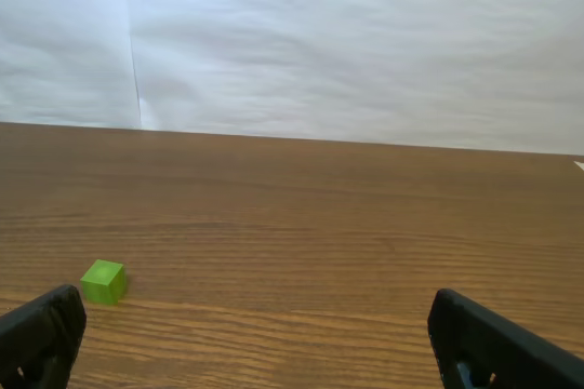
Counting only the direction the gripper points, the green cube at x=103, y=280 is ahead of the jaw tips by 13.3 cm.
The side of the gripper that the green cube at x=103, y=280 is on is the left.
